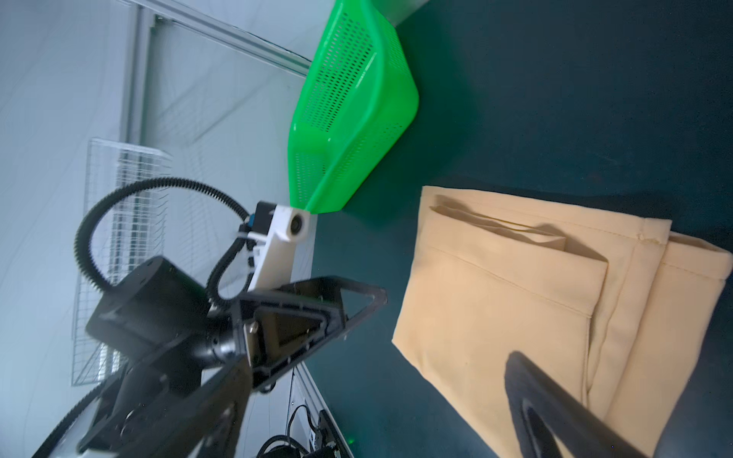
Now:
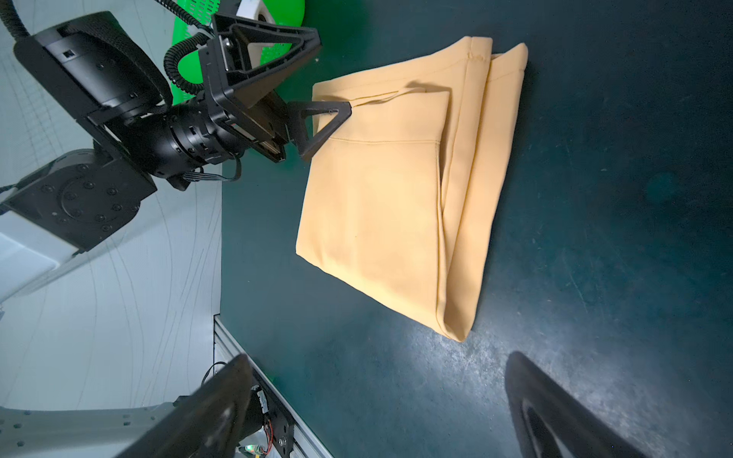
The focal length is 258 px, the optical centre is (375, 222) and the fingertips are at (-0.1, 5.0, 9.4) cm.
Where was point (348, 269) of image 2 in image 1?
[456, 395]
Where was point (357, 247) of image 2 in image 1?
[469, 377]
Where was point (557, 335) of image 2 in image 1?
out of view
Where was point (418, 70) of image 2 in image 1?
[559, 219]
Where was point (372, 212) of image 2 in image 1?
[490, 347]
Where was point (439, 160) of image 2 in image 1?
[588, 335]
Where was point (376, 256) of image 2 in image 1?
[491, 400]
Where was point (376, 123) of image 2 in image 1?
[501, 257]
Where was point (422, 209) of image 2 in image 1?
[561, 380]
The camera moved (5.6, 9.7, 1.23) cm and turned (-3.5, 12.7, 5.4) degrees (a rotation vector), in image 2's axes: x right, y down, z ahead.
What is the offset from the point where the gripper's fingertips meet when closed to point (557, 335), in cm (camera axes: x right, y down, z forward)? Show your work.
In image 1: out of view, so can't triangulate
Depth by eye ≈ 16.9 cm
Right of the camera ≈ 12.0 cm
Down from the camera ≈ 7.0 cm
Offset = (right, down, depth) - fingertips = (12.0, 7.0, 16.9) - (-0.1, 5.0, 9.4) = (12.1, 2.0, 7.5) cm
Between the fingers? no
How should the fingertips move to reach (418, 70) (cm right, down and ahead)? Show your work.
In image 1: (559, 219)
Lens distortion: small, but non-square pixels can throw off triangulation
Depth by eye ≈ 23.3 cm
Right of the camera ≈ 3.9 cm
Down from the camera ≈ -12.9 cm
Offset = (right, down, depth) - fingertips = (3.9, -12.9, 23.3) - (-0.1, 5.0, 9.4) = (4.0, -17.9, 13.9) cm
Between the fingers? no
